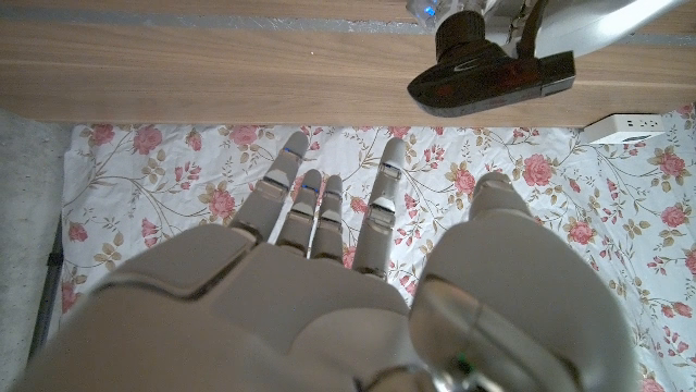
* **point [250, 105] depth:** 48.3 centimeters.
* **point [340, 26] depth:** 32.6 centimeters.
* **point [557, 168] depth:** 64.2 centimeters.
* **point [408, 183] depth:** 59.5 centimeters.
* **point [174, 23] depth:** 30.7 centimeters.
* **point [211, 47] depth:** 34.6 centimeters.
